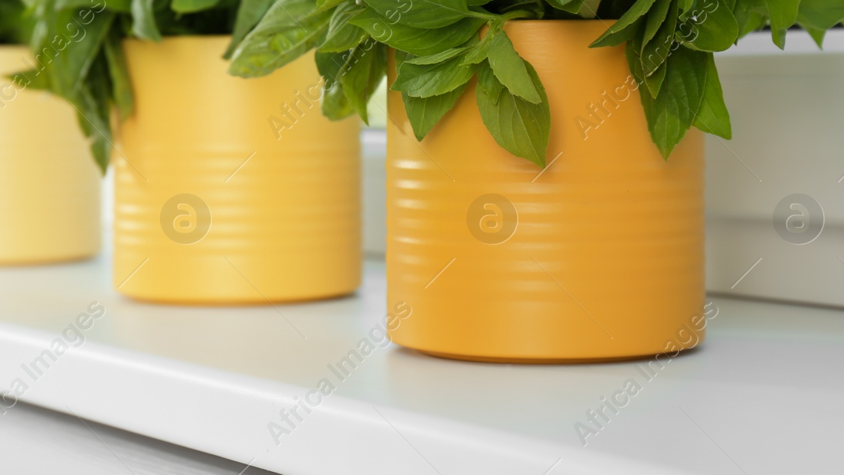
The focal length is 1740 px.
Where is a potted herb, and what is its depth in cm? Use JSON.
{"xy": [555, 40], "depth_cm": 55.3}
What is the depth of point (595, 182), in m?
0.553
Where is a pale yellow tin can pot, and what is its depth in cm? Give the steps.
Pixel: (232, 182)
Edge pixels: (131, 40), (315, 297)
Apparent span = sqrt((315 - 131)**2 + (297 - 40)**2) = 316 px
Actual span ~ 12.9 cm
Distance from the camera = focal length * actual span / apparent span = 1740 * 12.9 / 316 = 71.0 cm
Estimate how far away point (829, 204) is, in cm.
66.3
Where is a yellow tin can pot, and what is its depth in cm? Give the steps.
Pixel: (547, 221)
Edge pixels: (388, 290), (702, 155)
Apparent span = sqrt((702 - 388)**2 + (290 - 155)**2) = 342 px
Actual span ~ 10.9 cm
Distance from the camera = focal length * actual span / apparent span = 1740 * 10.9 / 342 = 55.5 cm
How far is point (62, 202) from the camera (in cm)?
88.1
